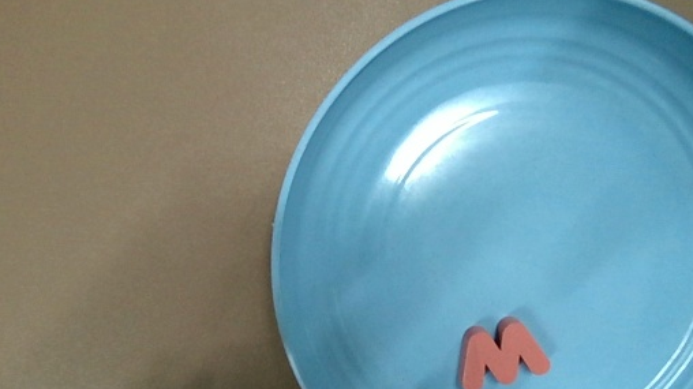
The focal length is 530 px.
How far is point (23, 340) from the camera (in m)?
0.20
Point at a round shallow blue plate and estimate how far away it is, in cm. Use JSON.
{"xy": [549, 154], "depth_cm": 20.7}
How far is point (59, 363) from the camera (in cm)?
20.5
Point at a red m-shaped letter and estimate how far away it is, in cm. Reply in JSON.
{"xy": [484, 354], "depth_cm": 20.5}
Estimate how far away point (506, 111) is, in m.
0.20
